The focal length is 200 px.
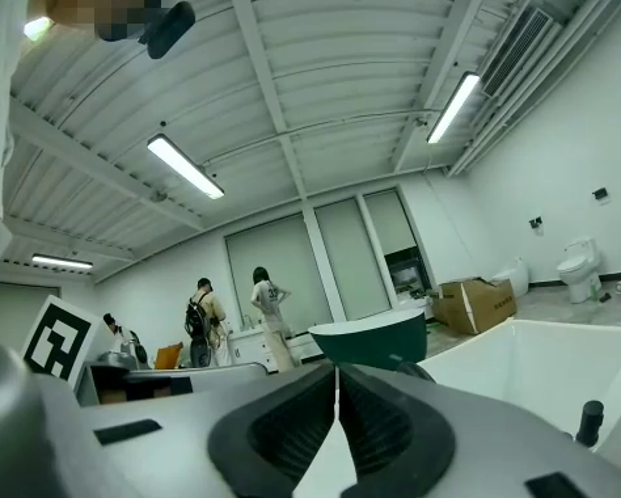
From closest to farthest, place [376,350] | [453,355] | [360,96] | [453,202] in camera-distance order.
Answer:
1. [453,355]
2. [376,350]
3. [360,96]
4. [453,202]

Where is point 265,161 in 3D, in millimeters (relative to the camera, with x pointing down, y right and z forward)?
(-1199, -637, 2642)

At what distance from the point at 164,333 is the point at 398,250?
482.7 cm

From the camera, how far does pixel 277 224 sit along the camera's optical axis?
12.042ft

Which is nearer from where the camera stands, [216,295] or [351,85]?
[351,85]

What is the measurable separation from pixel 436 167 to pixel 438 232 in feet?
4.34

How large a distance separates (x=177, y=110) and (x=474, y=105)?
3.70 m

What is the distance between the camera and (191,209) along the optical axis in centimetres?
313.0

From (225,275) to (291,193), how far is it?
1863mm

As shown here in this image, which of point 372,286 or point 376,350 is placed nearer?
point 376,350

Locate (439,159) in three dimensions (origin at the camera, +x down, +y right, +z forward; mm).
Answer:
(-1801, 2438, 3196)

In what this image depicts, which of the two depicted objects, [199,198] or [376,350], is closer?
[376,350]

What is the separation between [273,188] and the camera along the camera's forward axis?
10.770 feet

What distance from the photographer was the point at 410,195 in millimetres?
3405

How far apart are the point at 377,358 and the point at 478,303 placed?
138.8 cm

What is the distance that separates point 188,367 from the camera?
2.47 m

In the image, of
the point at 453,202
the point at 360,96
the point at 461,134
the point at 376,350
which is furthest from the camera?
the point at 453,202

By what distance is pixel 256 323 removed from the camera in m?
3.27

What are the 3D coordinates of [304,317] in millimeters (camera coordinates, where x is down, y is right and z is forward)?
(1166, -116, 3250)

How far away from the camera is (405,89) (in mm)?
1820

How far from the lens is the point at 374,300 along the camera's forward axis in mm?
3185

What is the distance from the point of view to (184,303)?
135.22 inches

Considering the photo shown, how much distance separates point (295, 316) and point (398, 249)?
2.21 meters
